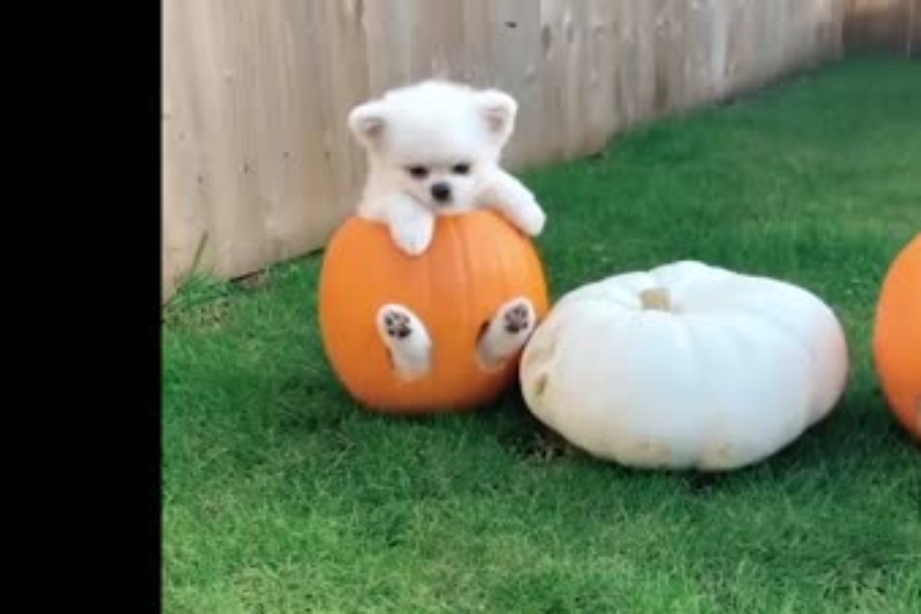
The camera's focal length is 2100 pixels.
> Measure the white pumpkin at (685, 368) for me, longest side.
(1) 2.0 ft (2) 1.1 ft
(2)
> will need to grip the white pomeranian puppy, how wide is it
(1) 1.0 ft (2) 0.6 ft (3) 1.7 ft (4) 0.4 ft
(2)
> Camera distance of the white pomeranian puppy?
(1) 14.3 ft (2) 27.8 ft (3) 7.3 ft
(3)
